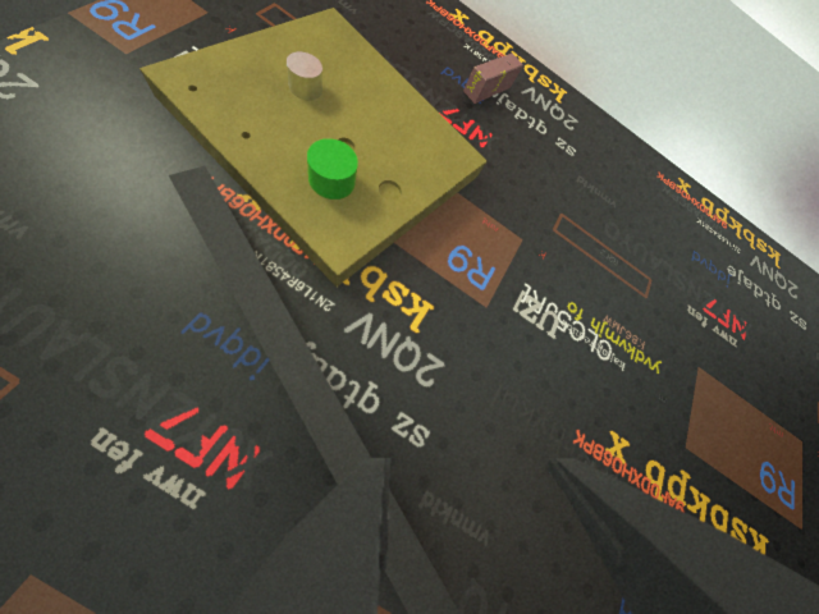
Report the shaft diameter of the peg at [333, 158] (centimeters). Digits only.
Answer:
2.7
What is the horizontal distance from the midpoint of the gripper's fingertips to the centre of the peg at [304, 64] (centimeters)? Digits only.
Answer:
23.0
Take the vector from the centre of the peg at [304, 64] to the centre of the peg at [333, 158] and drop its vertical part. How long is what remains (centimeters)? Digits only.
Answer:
7.2
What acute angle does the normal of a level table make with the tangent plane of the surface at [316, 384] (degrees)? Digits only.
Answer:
90
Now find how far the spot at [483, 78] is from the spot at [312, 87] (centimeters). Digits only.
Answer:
14.0
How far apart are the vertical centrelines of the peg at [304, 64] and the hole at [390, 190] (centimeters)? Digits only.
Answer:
8.9
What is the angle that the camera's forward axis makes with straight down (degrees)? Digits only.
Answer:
23
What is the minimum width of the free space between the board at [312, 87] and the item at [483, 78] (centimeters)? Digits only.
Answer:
5.9
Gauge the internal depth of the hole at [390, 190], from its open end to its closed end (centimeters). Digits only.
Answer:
0.3
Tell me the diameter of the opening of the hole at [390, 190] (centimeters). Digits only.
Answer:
1.5
